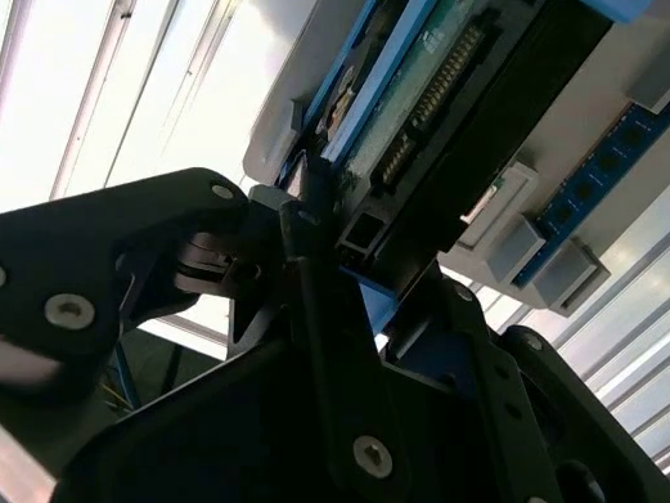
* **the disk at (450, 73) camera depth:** 101 millimeters
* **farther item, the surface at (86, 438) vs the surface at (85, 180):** The surface at (85, 180)
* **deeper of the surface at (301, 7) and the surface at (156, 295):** The surface at (301, 7)
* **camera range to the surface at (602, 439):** 103 millimeters
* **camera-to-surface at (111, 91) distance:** 244 millimeters
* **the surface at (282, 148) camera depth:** 230 millimeters
